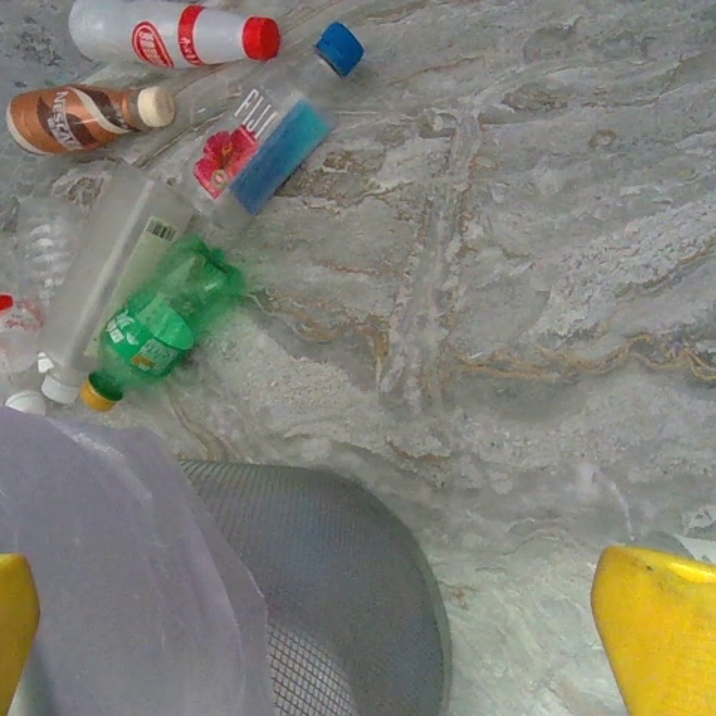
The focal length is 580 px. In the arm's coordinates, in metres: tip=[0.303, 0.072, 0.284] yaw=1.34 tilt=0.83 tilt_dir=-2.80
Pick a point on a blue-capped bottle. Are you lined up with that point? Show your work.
Blue-capped bottle: pixel (279, 120)
Spot straight below the gripper: (564, 512)
Error right in the picture ~ -0.144 m
Error up in the picture ~ 0.263 m
Picture right, in the arm's axes = (cos(yaw), sin(yaw)) = (cos(1.34), sin(1.34)) = (0.229, 0.973)
Picture up, in the arm's axes = (-sin(yaw), cos(yaw)) = (-0.973, 0.229)
Move = error right * picture right + error up * picture up = -0.144 * (0.229, 0.973) + 0.263 * (-0.973, 0.229) = (-0.289, -0.080) m
New position = tip + move = (0.303, 0.072) + (-0.289, -0.080) = (0.014, -0.008) m
Length of the move = sqrt((-0.289)**2 + (-0.080)**2) = 0.300 m
Lined up (within 0.02 m)? 0.300 >= 0.02, so no
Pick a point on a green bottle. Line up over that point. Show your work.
Green bottle: pixel (196, 287)
Spot straight below the gripper: (564, 512)
Error right in the picture ~ -0.221 m
Error up in the picture ~ 0.160 m
Picture right, in the arm's axes = (cos(yaw), sin(yaw)) = (cos(1.34), sin(1.34)) = (0.229, 0.973)
Picture up, in the arm's axes = (-sin(yaw), cos(yaw)) = (-0.973, 0.229)
Move = error right * picture right + error up * picture up = -0.221 * (0.229, 0.973) + 0.160 * (-0.973, 0.229) = (-0.206, -0.178) m
New position = tip + move = (0.303, 0.072) + (-0.206, -0.178) = (0.097, -0.106) m
Length of the move = sqrt((-0.206)**2 + (-0.178)**2) = 0.272 m
Lined up before the move (within 0.02 m)? 0.272 >= 0.02, so no
